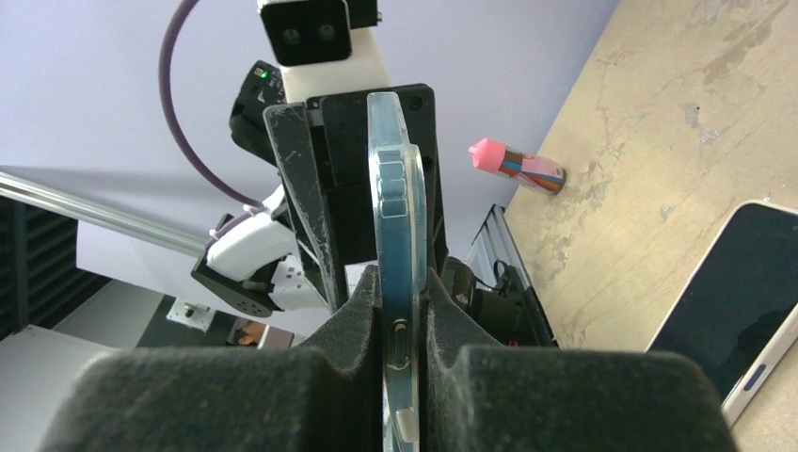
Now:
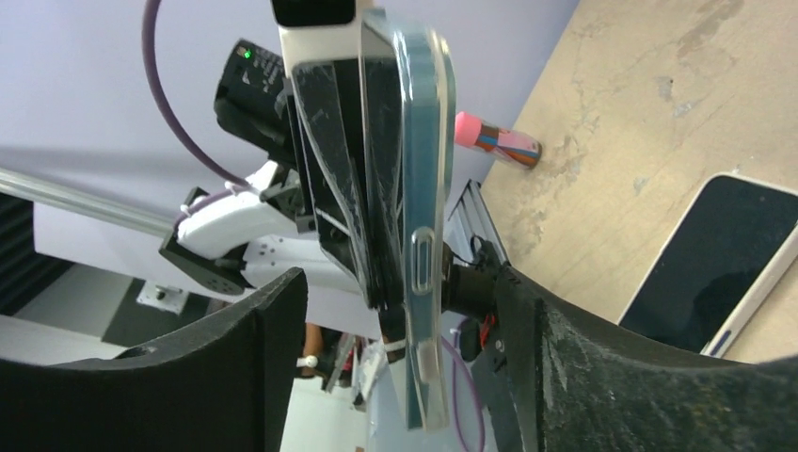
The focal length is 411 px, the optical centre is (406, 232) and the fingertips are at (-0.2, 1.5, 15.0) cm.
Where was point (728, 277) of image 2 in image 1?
[760, 307]
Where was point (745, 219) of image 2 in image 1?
[777, 248]
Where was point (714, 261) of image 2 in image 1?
[745, 290]
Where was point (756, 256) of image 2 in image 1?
[789, 285]
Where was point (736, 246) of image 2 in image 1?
[768, 275]
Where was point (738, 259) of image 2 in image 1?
[770, 288]
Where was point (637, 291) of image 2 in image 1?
[665, 320]
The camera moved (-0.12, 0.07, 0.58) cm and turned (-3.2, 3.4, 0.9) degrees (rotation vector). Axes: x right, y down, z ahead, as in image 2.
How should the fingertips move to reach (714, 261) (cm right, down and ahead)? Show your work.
Match in image 1: (745, 290)
Lens distortion: small
Without the rotation = (745, 290) rotated by (3.2, -3.4, -0.9) degrees = (705, 260)
Disparity in x = 705 - 714 = -9 px, too small to triangulate
Depth: about 26.3 cm
Right of the camera: about 20.0 cm
Down from the camera: about 1.9 cm
From the fingertips = (right, down, depth) - fingertips = (20.0, 1.9, 26.3) - (-0.2, 1.5, 15.0) = (20.2, 0.4, 11.3) cm
Between the fingers? no
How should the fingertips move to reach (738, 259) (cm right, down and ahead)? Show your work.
Match in image 1: (770, 288)
Lens distortion: small, but the point shifts too little to triangulate reliably
Depth: about 24.9 cm
Right of the camera: about 20.4 cm
Down from the camera: about 1.6 cm
From the fingertips = (right, down, depth) - fingertips = (20.4, 1.6, 24.9) - (-0.2, 1.5, 15.0) = (20.6, 0.1, 9.9) cm
Between the fingers? no
